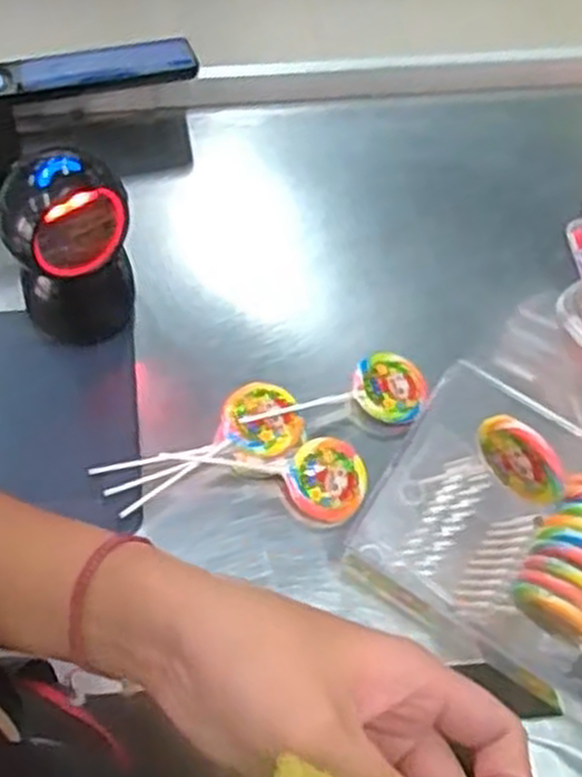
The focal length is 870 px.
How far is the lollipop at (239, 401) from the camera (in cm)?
65.7
